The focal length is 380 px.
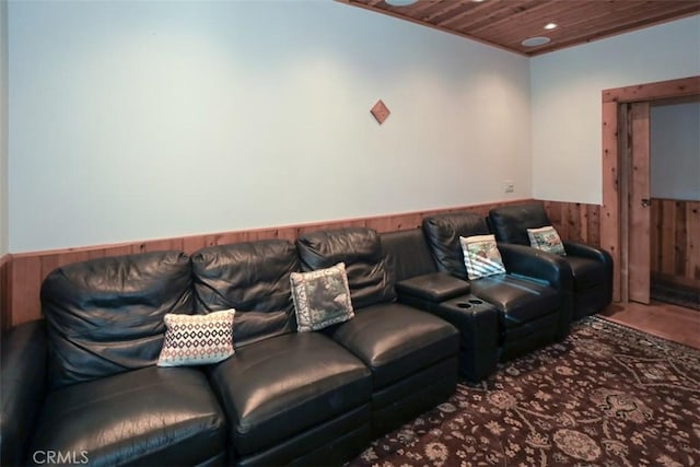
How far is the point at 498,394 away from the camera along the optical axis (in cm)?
238

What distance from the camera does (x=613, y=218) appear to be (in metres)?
3.90

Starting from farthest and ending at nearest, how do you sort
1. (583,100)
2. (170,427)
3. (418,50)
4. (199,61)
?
(583,100), (418,50), (199,61), (170,427)

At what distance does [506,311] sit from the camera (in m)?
2.59

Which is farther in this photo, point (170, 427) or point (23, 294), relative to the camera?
point (23, 294)

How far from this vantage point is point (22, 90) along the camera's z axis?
1.94 metres

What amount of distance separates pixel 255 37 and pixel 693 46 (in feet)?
12.3

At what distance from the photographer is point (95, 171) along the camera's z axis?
213cm

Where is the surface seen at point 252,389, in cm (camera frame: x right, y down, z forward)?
(-42, 67, 163)

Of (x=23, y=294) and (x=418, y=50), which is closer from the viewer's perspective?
(x=23, y=294)

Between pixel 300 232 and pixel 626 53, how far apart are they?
12.0 ft

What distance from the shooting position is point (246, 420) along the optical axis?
1.51 m

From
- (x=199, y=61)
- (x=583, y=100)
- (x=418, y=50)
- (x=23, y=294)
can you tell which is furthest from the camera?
(x=583, y=100)

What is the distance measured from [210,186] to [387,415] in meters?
1.75

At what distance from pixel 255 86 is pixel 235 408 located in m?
2.01

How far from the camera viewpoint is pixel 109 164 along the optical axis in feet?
7.11

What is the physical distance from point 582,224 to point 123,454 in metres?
4.49

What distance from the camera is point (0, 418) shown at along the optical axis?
117 cm

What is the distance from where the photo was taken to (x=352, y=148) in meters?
3.09

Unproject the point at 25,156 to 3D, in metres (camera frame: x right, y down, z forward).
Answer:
(-1.68, -0.40, 1.97)

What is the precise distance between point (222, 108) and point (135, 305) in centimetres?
133

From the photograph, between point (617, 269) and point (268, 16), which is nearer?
point (268, 16)

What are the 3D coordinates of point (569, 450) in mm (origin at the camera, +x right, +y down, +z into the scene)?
(1105, 1092, 1915)
